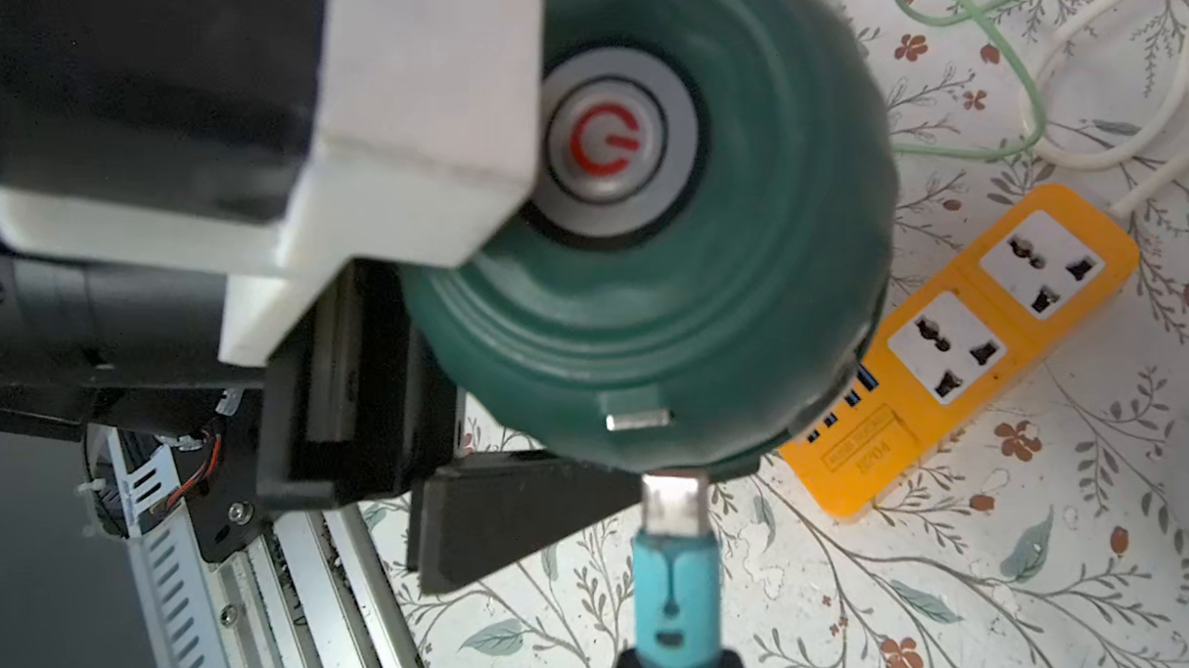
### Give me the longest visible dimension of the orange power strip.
The longest side of the orange power strip is approximately 0.160m.

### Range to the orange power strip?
Looking through the camera, the orange power strip is about 0.267m away.

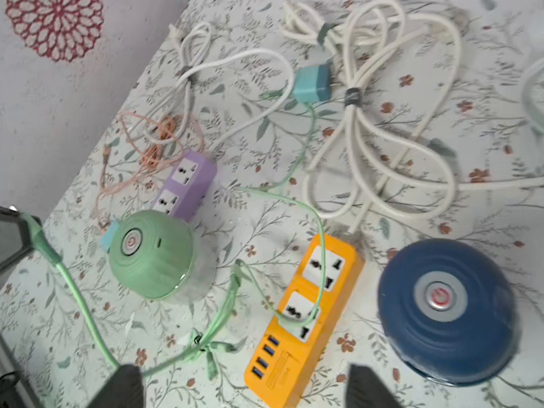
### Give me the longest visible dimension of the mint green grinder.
The longest side of the mint green grinder is approximately 0.128m.

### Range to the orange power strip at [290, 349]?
Looking through the camera, the orange power strip at [290, 349] is about 0.349m away.

